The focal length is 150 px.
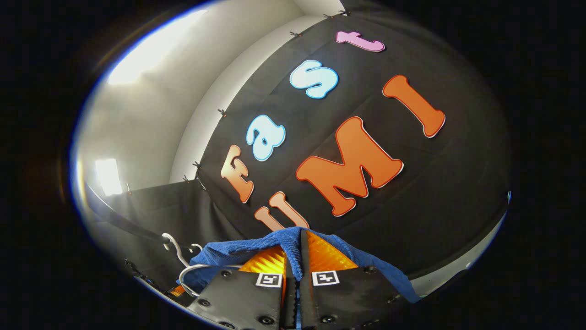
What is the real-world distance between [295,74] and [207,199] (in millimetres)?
1222

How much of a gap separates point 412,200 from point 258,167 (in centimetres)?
81.1

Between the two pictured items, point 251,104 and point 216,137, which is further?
point 216,137

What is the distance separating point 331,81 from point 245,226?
109.0 centimetres

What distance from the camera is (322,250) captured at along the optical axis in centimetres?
9.7

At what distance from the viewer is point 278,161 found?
741mm

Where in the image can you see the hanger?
[179, 252]

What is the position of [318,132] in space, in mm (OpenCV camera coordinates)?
(108, -181, 626)

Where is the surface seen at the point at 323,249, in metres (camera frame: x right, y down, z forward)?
(0.023, 0.074, 0.099)

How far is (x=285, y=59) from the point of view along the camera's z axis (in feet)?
2.161

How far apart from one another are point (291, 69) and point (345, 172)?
0.695m

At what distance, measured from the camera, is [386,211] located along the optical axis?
53.7 centimetres

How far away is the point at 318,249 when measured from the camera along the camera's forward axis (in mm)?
100

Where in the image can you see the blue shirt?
(229,250)

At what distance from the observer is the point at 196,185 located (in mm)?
1096

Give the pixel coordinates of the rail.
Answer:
[118, 220]

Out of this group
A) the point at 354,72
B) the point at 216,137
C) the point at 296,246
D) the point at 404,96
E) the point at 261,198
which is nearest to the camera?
the point at 296,246

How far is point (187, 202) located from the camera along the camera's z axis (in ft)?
3.232

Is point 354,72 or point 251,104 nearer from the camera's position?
point 354,72

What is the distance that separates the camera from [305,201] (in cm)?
69.9
